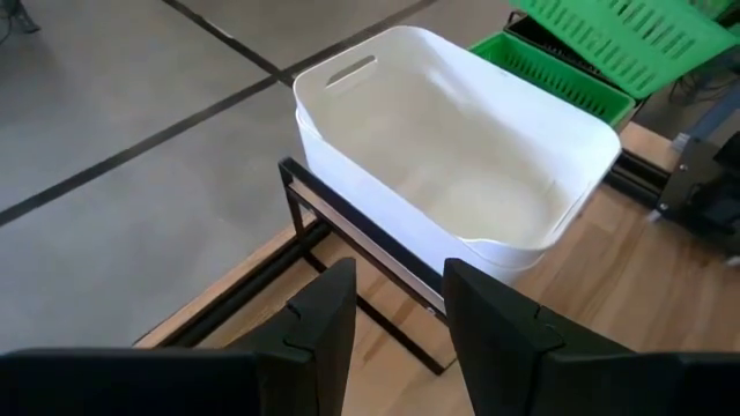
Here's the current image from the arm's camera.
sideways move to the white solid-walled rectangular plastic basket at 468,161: right 8.0cm
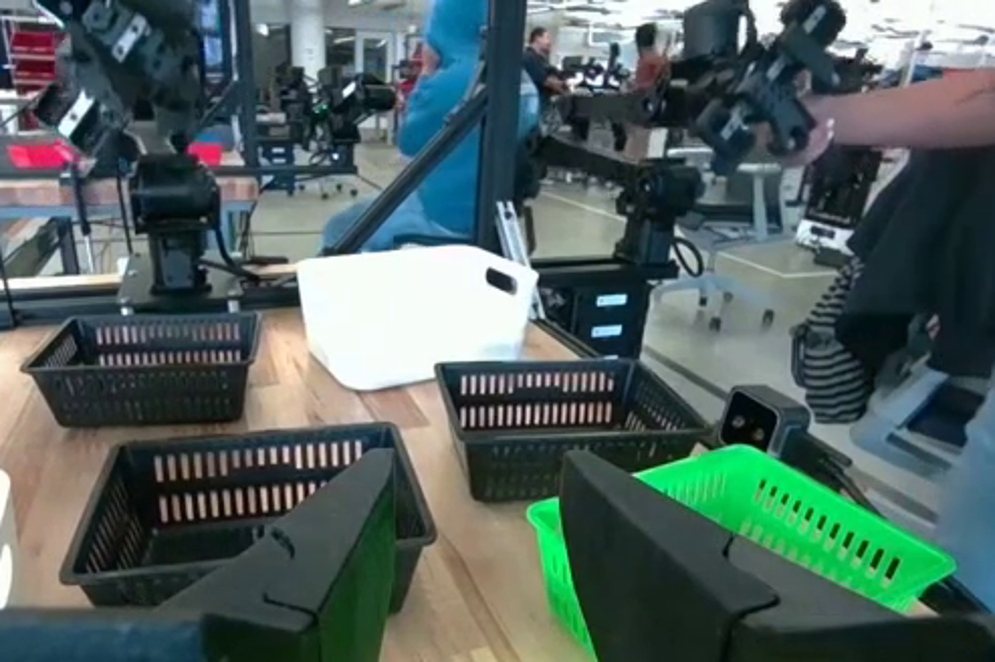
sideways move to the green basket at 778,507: right 17.6cm
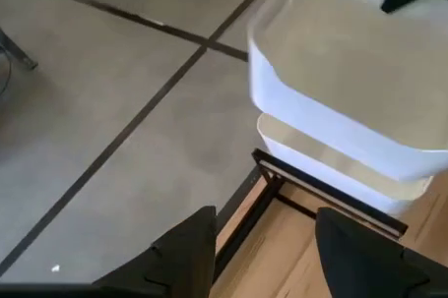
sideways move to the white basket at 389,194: right 13.7cm
